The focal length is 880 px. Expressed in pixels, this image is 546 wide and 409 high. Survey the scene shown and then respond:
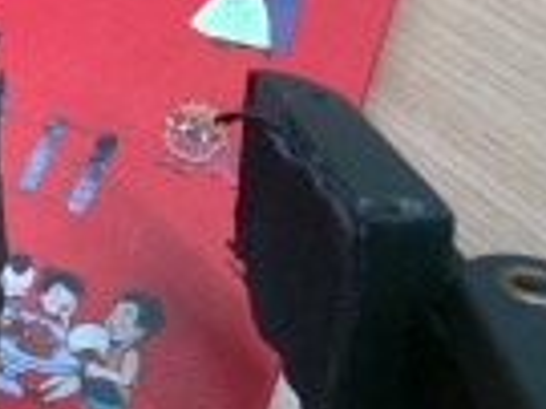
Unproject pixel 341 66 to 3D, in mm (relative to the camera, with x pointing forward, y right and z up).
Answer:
(152, 11, 23)

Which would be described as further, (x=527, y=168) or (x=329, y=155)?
(x=527, y=168)

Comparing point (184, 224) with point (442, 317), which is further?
point (184, 224)

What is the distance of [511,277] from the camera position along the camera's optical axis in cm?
7.8

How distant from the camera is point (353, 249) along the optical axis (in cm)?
7.6

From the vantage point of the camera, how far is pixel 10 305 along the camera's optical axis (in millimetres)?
126

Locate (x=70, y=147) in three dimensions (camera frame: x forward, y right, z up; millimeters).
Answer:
(139, -32, 9)

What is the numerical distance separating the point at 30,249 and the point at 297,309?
59 mm

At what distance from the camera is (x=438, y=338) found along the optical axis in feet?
0.253

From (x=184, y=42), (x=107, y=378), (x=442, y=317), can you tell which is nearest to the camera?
(x=442, y=317)

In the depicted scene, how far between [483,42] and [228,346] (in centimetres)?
7.9

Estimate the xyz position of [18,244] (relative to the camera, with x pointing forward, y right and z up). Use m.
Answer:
(0.130, -0.038, -0.007)

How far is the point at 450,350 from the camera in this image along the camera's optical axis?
0.076 m

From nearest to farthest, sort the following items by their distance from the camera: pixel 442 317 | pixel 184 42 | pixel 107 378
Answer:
pixel 442 317 < pixel 107 378 < pixel 184 42

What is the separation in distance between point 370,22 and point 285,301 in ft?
0.266

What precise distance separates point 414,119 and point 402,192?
0.279 ft

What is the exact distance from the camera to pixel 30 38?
0.487ft

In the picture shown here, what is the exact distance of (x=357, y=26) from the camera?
156 millimetres

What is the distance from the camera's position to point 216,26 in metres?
0.153

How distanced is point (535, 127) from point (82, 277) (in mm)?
82

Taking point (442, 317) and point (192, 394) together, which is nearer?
point (442, 317)

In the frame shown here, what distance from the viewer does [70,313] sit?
127 millimetres
